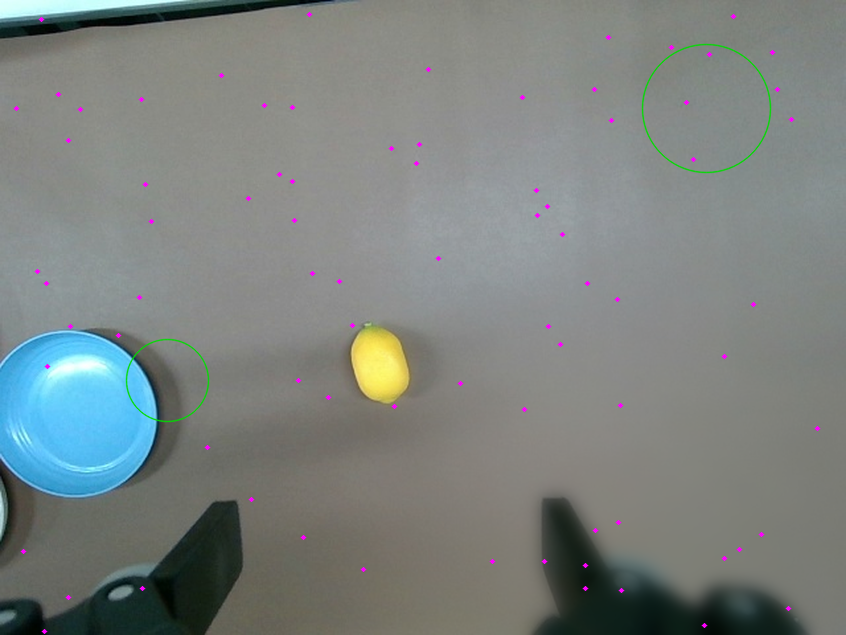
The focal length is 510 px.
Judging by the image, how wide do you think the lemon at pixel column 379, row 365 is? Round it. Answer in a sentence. I'd put it at 0.06 m.
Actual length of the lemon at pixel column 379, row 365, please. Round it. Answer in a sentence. It's about 0.09 m long.
